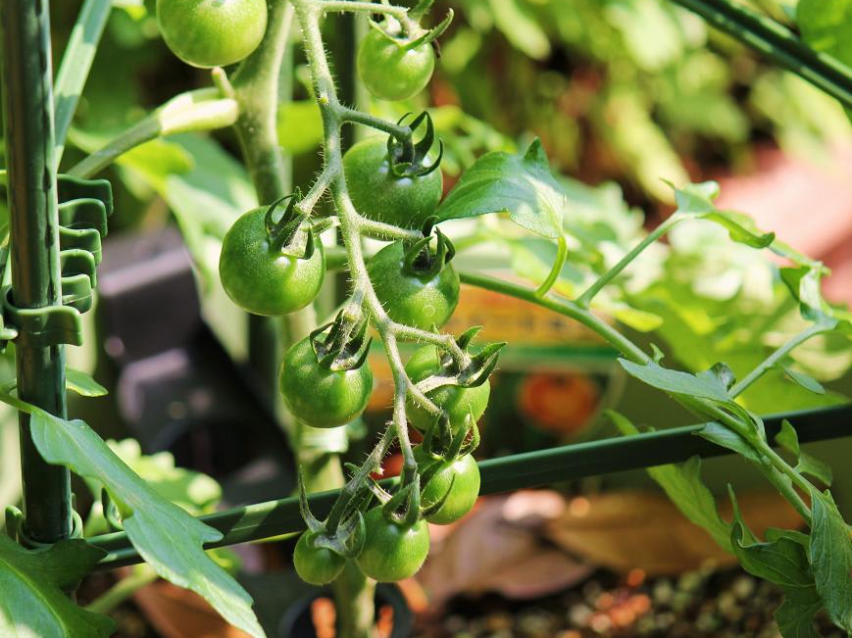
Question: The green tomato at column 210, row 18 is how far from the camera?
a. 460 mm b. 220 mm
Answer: a

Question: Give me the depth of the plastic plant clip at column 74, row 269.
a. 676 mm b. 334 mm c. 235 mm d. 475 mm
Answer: d

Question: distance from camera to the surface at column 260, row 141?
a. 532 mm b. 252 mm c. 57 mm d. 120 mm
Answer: a

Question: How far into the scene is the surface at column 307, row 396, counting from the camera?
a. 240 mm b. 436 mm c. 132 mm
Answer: b

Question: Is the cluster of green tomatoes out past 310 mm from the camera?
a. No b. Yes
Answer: b

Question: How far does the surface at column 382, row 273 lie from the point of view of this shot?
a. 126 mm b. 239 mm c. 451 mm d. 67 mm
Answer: c

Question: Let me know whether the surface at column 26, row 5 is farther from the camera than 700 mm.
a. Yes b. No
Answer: b

